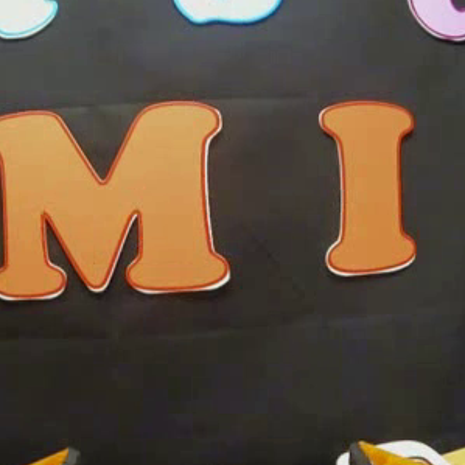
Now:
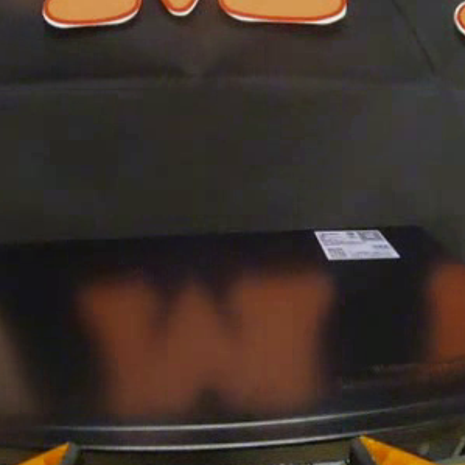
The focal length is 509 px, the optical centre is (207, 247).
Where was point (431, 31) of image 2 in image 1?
[305, 277]
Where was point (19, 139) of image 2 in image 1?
out of view
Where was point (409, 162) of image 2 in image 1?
[296, 384]
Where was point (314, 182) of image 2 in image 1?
[221, 411]
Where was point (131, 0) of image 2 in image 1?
[58, 279]
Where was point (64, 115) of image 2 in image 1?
[16, 364]
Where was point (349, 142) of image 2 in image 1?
[242, 375]
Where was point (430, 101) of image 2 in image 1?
[308, 334]
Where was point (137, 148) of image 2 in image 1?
[75, 390]
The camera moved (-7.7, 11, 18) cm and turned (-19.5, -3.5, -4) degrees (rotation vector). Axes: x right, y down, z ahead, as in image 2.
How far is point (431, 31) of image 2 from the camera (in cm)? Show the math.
Same point in image 1: (305, 277)
Lens distortion: too large to triangulate
Depth ≈ 51.8 cm
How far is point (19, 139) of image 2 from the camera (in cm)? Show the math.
Same point in image 1: out of view, so can't triangulate
Depth ≈ 57.8 cm
